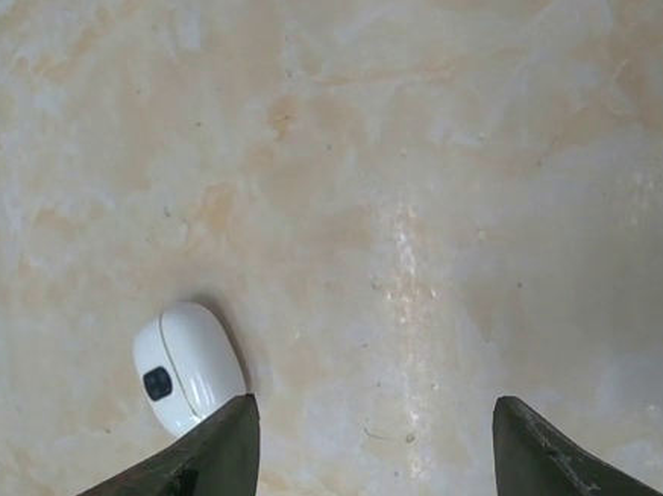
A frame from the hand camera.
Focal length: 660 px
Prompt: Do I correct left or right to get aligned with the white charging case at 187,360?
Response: left

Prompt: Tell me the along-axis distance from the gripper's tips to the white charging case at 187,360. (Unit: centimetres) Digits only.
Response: 7.0

